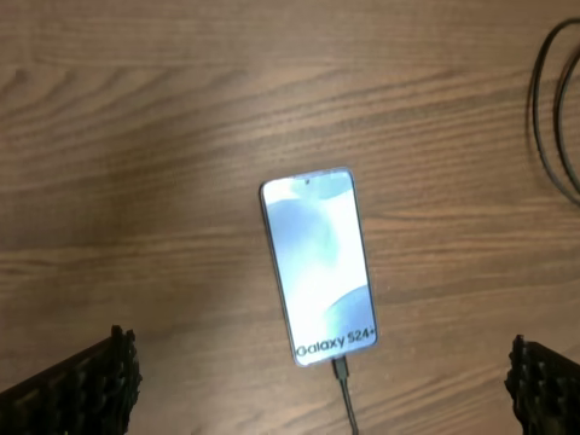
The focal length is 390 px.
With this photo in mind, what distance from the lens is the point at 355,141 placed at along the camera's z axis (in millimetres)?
321

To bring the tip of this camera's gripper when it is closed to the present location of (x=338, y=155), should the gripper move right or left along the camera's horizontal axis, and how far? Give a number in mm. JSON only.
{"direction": "right", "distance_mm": 32}

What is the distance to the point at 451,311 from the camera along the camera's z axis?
0.357 meters

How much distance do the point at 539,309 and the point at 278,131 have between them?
314 millimetres

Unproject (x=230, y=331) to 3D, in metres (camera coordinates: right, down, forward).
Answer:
(-0.048, 0.093, 0.326)

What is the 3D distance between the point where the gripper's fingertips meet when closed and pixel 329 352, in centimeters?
25.3

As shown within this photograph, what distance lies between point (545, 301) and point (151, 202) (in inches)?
15.01

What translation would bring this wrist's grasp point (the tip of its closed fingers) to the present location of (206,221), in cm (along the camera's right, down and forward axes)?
(-7.2, -3.1, 21.6)

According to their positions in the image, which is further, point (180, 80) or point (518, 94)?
point (518, 94)

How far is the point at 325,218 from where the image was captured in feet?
1.033

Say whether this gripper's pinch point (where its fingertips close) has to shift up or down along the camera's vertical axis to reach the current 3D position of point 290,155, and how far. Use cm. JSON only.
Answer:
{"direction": "up", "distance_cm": 8.3}

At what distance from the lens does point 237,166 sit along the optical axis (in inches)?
12.15

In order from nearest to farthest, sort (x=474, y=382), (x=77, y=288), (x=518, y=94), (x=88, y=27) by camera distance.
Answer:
(x=88, y=27) < (x=77, y=288) < (x=518, y=94) < (x=474, y=382)

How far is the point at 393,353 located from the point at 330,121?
21.5 centimetres

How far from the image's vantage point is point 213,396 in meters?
0.331

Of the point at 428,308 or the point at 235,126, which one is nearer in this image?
the point at 235,126

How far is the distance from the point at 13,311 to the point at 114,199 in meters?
0.106

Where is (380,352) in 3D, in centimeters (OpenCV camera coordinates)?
(8.2, 12.3, 35.1)

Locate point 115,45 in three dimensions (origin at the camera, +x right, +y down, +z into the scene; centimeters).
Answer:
(-12.1, -12.0, 28.5)

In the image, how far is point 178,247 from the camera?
0.310 metres

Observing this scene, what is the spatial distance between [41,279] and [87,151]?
0.098 metres

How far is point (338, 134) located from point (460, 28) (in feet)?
0.466

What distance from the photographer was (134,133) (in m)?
0.294

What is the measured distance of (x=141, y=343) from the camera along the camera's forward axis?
0.316 metres

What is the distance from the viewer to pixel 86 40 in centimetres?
28.1

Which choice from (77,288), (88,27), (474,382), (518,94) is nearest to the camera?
(88,27)

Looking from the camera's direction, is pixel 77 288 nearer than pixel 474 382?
Yes
